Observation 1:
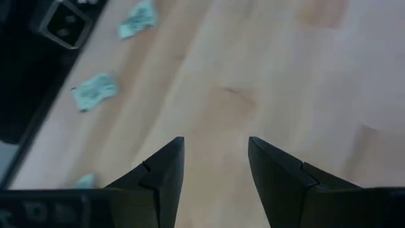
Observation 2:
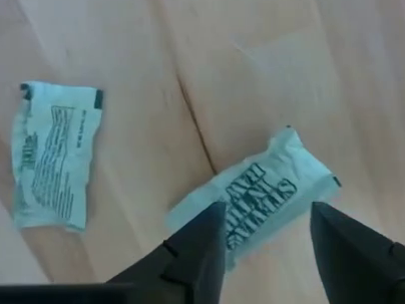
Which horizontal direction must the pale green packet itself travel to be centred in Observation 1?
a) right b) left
a)

